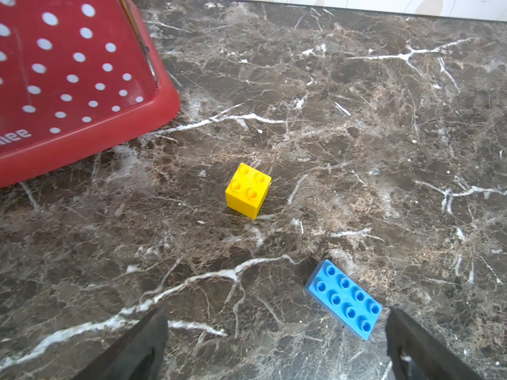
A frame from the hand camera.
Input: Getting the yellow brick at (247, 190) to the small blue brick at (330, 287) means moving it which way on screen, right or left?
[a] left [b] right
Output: b
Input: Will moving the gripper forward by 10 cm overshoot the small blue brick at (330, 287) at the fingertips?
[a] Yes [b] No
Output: a
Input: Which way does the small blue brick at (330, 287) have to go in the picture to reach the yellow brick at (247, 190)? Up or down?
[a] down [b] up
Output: b
